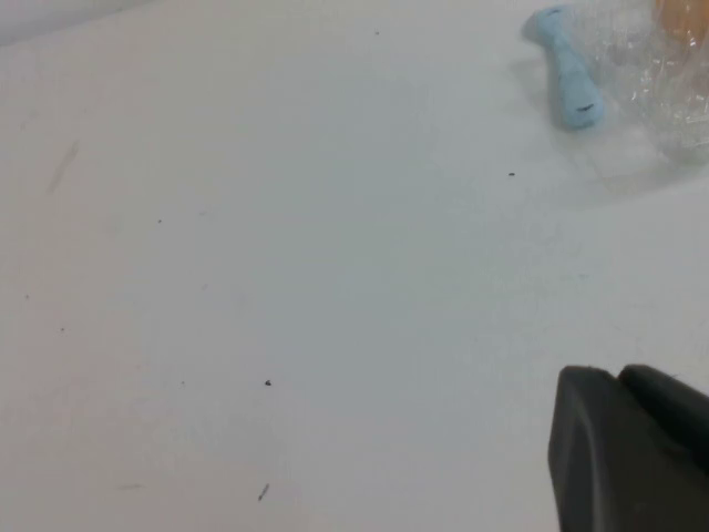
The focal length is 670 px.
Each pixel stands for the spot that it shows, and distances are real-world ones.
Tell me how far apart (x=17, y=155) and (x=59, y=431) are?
30.1 cm

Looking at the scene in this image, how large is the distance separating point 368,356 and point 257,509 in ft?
0.264

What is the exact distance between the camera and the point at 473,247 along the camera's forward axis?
1.114 feet

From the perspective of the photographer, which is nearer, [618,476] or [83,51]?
[618,476]

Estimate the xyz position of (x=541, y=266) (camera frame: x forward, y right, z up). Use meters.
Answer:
(0.318, 0.087, 0.003)

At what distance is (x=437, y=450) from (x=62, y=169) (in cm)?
37.4

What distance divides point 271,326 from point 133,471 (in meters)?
0.090

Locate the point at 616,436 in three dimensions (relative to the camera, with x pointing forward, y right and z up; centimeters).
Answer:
(8.7, 3.3, -2.1)

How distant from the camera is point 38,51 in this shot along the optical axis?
0.707 metres

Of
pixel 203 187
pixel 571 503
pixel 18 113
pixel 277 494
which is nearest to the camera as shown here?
pixel 571 503

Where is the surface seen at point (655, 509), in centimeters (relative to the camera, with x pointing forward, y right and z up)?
(6.8, 3.0, -2.4)

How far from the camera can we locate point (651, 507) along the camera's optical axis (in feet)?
0.225

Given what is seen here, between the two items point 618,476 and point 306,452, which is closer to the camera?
point 618,476

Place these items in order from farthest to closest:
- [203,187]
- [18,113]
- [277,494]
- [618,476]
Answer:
[18,113]
[203,187]
[277,494]
[618,476]

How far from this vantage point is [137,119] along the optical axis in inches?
21.05

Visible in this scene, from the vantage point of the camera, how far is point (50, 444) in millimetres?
310

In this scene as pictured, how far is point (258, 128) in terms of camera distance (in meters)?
0.483

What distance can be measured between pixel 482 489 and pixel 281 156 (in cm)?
27.3

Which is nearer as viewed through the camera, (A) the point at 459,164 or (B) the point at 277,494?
(B) the point at 277,494

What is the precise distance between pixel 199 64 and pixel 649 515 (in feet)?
1.904

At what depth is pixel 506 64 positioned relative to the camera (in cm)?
46.6

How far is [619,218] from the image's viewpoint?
329mm

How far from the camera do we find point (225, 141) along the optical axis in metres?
0.478
